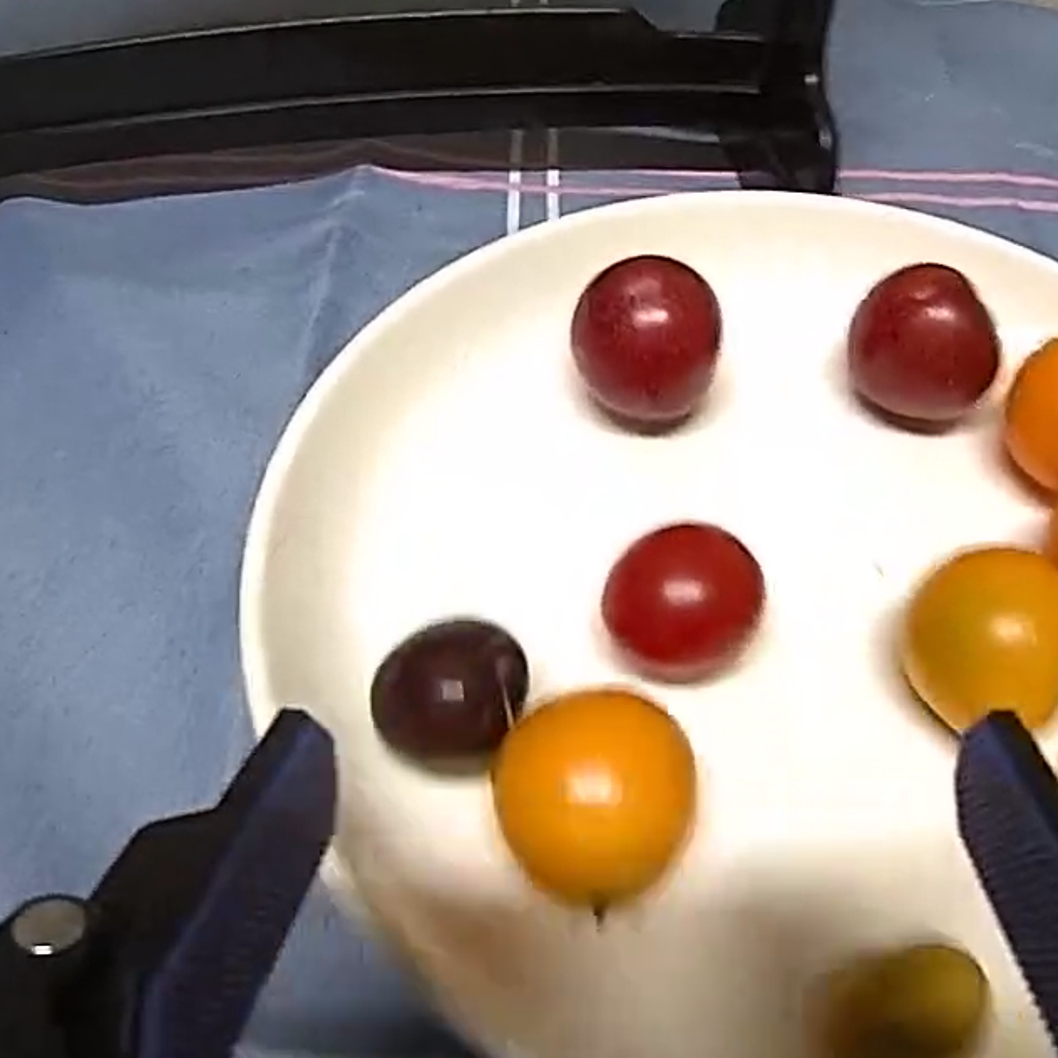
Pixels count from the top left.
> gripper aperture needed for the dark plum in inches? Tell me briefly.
The dark plum: about 1.0 in.
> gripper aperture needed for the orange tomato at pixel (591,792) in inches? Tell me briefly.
The orange tomato at pixel (591,792): about 1.3 in.
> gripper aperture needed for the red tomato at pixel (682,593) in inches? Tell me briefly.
The red tomato at pixel (682,593): about 1.3 in.
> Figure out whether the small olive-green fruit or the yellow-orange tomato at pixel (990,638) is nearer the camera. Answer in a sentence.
The small olive-green fruit is the nearer one.
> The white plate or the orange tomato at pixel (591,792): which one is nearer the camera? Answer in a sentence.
The orange tomato is closest.
